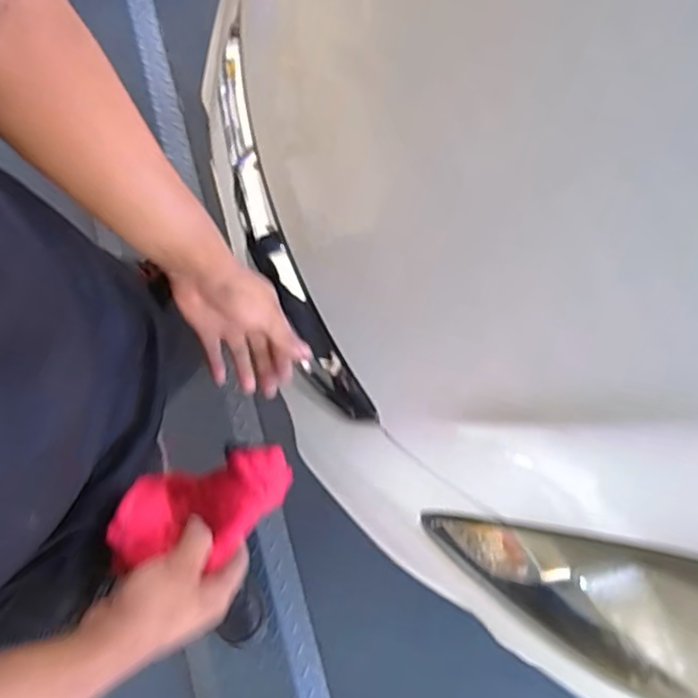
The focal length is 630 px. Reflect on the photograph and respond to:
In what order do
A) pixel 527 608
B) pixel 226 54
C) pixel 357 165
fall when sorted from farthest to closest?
pixel 357 165, pixel 226 54, pixel 527 608

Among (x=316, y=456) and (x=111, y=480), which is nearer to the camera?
(x=111, y=480)

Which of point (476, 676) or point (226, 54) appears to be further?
point (476, 676)

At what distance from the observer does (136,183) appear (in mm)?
446

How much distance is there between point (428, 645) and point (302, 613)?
0.261 m

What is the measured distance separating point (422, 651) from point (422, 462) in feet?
2.473

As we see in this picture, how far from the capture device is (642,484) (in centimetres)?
57.1

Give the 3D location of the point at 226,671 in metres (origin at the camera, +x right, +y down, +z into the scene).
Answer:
(-0.240, 0.635, 1.233)

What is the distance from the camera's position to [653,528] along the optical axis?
1.869 ft

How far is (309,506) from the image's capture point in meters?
1.283

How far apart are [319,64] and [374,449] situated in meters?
0.754

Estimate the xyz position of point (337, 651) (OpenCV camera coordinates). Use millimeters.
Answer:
(-22, 606, 1257)

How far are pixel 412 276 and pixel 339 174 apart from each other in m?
0.213

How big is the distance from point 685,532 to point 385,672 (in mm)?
878

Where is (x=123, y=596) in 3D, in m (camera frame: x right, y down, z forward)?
(-0.164, 0.180, 0.456)

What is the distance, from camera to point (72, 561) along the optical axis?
0.479 meters

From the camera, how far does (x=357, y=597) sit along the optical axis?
4.199ft

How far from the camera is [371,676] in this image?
1.250 meters

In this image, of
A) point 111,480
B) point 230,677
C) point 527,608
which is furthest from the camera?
point 230,677

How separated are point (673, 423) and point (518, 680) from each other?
94.4 centimetres

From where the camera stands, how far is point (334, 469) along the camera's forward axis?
86.6cm

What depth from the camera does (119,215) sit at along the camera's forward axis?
1.535 ft
